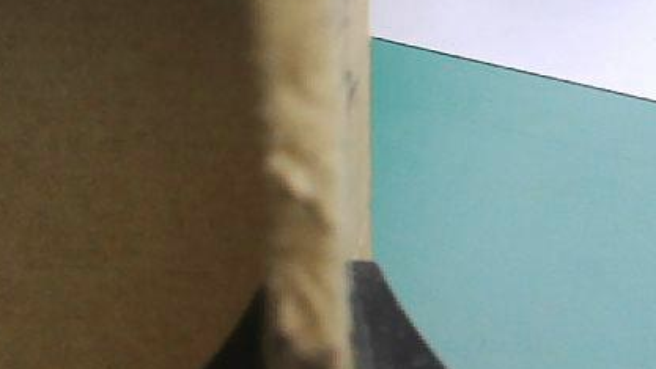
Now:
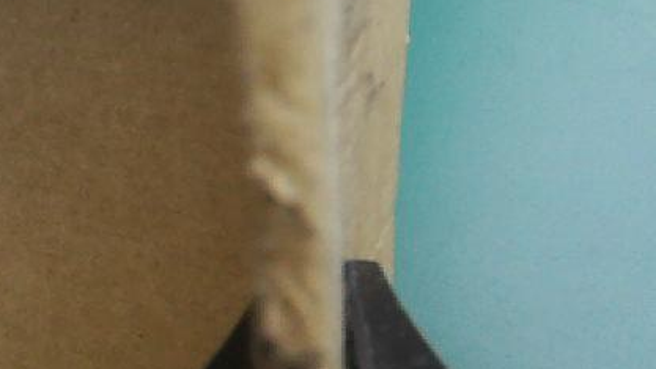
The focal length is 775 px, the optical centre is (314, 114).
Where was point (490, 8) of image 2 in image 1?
[402, 123]
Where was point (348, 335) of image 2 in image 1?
on the gripper
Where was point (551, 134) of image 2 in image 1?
[451, 236]
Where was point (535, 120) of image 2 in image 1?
[438, 223]
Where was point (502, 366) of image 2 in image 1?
out of view
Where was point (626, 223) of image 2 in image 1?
[513, 318]
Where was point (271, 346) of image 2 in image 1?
on the gripper
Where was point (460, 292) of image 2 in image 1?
out of view
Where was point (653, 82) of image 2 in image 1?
[538, 194]
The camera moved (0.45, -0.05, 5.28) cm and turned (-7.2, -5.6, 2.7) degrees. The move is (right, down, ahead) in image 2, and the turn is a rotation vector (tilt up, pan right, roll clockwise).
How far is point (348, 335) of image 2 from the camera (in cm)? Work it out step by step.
In image 1: it moves with the camera, so can't triangulate
Depth by eye ≈ 9.6 cm
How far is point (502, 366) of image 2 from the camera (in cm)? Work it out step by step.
In image 1: out of view, so can't triangulate
Depth by eye ≈ 38.6 cm
